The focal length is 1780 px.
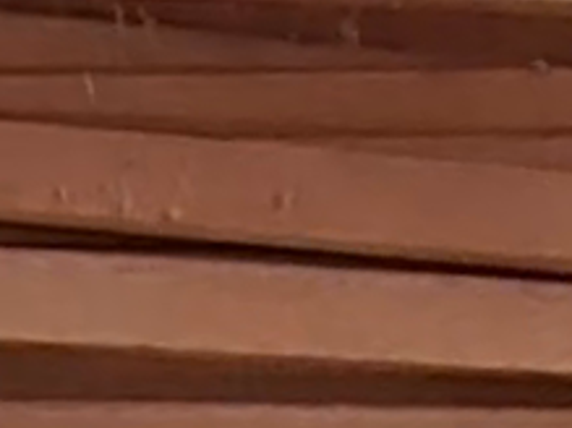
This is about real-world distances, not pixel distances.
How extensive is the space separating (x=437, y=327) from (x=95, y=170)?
107 millimetres

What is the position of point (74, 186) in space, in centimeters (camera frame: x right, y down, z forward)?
(-6.0, -0.8, 50.9)

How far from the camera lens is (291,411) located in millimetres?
491

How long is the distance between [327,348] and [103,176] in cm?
8.2

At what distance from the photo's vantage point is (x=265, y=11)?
0.53 meters

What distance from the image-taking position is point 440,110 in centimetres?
52.5

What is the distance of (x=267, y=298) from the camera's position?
1.638 ft

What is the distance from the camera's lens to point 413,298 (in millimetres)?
503

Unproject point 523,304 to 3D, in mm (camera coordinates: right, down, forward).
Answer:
(67, 26, 504)

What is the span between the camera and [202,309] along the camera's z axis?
496 millimetres

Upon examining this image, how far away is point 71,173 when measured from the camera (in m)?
0.51

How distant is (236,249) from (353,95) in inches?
2.37

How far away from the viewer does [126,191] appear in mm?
510

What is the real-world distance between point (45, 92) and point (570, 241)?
158 mm

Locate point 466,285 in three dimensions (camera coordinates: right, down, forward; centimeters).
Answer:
(5.1, 2.0, 50.5)

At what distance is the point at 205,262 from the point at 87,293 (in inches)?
1.34

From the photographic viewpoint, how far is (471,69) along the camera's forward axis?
53.1 cm

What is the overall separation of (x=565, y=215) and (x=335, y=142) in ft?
0.23
